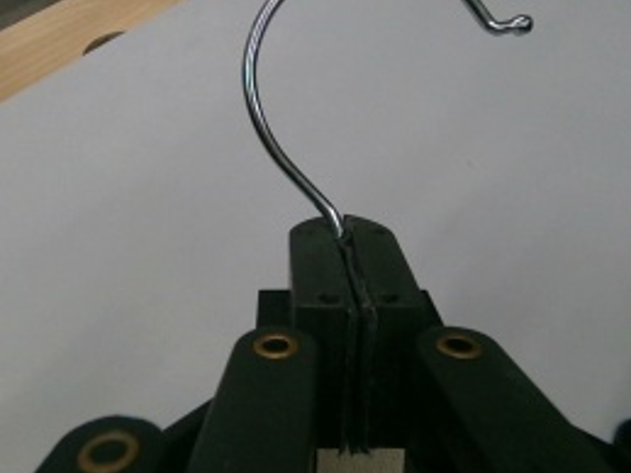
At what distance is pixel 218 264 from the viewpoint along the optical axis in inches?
8.89

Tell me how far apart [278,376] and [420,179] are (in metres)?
0.206

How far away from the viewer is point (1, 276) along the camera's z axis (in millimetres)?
217

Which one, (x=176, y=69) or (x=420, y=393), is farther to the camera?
(x=176, y=69)

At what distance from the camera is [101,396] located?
0.189 metres

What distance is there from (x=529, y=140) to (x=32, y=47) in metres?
0.316

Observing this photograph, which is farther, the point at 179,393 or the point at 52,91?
the point at 52,91

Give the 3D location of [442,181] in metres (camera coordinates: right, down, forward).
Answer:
(0.061, -0.026, 0.259)

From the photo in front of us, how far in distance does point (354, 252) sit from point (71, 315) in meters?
0.156

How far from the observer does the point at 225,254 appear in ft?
0.751

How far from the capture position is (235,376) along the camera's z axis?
66 millimetres

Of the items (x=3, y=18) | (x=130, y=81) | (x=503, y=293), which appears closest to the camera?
(x=503, y=293)

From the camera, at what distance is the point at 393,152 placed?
0.270 metres

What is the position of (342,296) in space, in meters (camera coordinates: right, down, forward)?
(0.004, 0.009, 0.084)

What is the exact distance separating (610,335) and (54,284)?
8.93 inches

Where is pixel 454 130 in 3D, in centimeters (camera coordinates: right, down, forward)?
(7.2, -5.5, 28.1)

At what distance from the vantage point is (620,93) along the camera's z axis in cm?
30.2

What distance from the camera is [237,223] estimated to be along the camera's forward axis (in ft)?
0.784

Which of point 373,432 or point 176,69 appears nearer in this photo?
point 373,432

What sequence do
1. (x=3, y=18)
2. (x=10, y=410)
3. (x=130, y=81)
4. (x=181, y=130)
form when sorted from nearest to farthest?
(x=10, y=410), (x=181, y=130), (x=130, y=81), (x=3, y=18)

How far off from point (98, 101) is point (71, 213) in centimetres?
7.8

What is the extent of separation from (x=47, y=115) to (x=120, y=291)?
4.83 inches

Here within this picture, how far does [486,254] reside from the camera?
23.6cm
